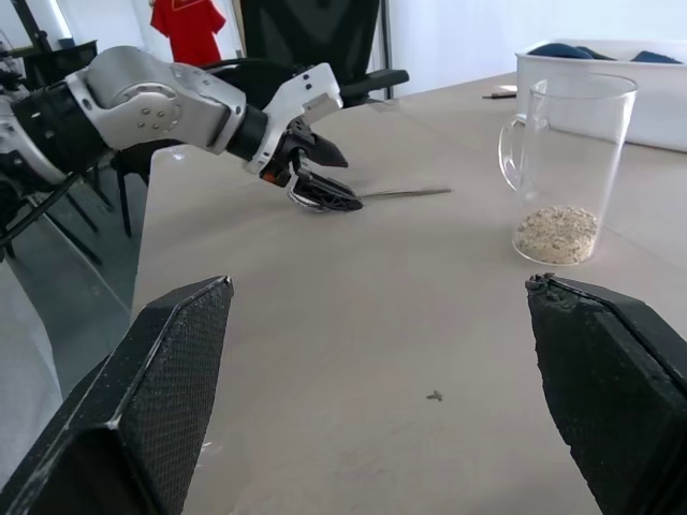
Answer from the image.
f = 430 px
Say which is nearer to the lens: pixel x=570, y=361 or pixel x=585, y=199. pixel x=570, y=361
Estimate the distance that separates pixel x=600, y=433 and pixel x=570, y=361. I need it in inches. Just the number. 0.5
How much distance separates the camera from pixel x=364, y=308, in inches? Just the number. 10.9
